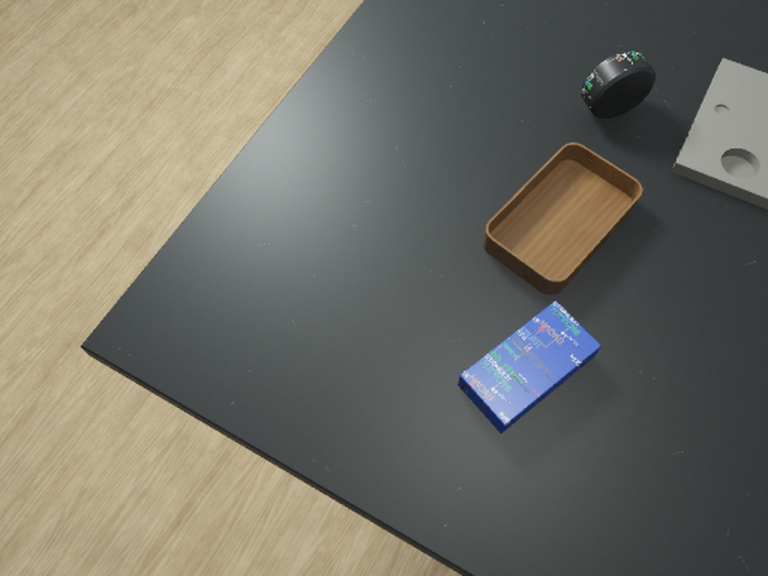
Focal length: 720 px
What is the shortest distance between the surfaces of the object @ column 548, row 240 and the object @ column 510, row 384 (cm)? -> 2.2 cm
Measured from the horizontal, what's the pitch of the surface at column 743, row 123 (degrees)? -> 0 degrees
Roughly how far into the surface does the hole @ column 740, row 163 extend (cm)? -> 1.5 cm
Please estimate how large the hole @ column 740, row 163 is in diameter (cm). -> 4.6 cm
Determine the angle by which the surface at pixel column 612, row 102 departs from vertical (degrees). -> 0 degrees
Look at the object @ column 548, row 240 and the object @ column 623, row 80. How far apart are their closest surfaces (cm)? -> 5.8 cm
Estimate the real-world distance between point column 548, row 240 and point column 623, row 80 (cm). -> 21.4 cm
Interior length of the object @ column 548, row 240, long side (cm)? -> 17.1 cm
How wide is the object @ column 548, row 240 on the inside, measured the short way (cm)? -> 10.3 cm
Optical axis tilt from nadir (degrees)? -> 28 degrees
